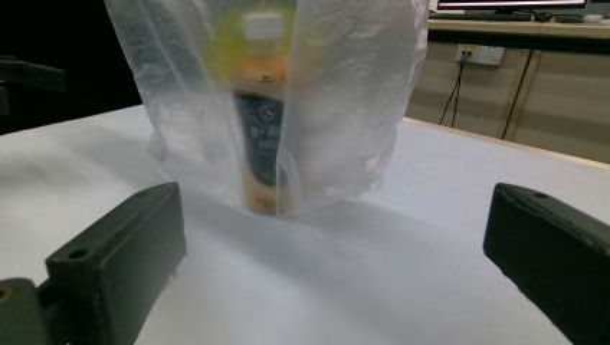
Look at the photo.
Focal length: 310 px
Can the camera see the bottle right now? Return a boolean.
True
